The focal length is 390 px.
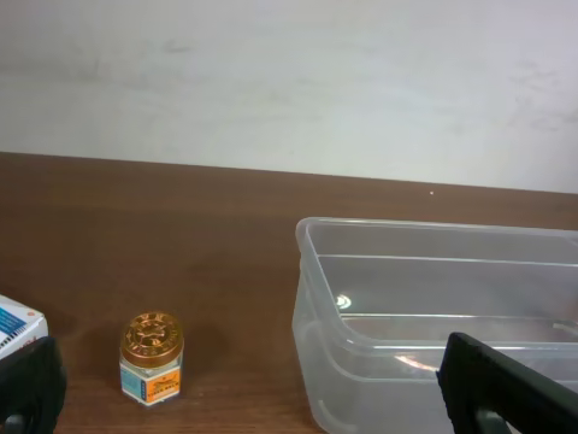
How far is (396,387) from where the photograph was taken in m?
0.236

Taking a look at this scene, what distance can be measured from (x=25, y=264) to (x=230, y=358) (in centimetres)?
22.2

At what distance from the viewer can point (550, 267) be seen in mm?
374

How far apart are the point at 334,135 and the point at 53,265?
441 millimetres

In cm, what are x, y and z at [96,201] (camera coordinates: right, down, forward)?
(-24.1, -1.9, 47.1)

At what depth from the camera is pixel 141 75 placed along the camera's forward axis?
0.537 meters

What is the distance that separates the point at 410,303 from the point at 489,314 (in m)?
0.086

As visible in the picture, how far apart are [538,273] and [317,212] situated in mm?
257

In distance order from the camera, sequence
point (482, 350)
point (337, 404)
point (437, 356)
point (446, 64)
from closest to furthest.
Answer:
1. point (482, 350)
2. point (437, 356)
3. point (337, 404)
4. point (446, 64)

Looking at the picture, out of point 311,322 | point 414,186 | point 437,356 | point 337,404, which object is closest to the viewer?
point 437,356

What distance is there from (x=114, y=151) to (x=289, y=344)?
42.4 cm

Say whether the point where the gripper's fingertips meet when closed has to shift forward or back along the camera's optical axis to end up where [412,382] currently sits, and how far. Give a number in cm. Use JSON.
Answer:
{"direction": "forward", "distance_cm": 13.9}

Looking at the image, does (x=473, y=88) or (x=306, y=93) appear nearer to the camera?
(x=306, y=93)

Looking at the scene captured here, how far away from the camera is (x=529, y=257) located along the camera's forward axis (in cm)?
36.6

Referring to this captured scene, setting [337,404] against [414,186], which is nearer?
[337,404]

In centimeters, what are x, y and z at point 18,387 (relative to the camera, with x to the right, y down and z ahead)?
(-5.4, 3.4, 7.3)

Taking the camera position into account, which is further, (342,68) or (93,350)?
(342,68)

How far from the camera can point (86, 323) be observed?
0.304m

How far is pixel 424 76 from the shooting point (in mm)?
610

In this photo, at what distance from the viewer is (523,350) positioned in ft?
0.749

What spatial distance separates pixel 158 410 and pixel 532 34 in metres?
0.699

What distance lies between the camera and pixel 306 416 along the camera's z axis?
0.272 m

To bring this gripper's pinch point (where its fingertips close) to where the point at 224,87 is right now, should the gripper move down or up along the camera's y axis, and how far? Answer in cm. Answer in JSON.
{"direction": "up", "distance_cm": 22.3}

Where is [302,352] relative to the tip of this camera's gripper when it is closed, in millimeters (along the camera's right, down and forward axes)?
(19, 72, 212)

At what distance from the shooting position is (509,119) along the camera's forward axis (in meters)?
0.670

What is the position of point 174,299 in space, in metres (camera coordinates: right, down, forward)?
(-0.105, 0.075, 0.348)

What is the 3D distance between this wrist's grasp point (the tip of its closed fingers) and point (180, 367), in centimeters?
18.4
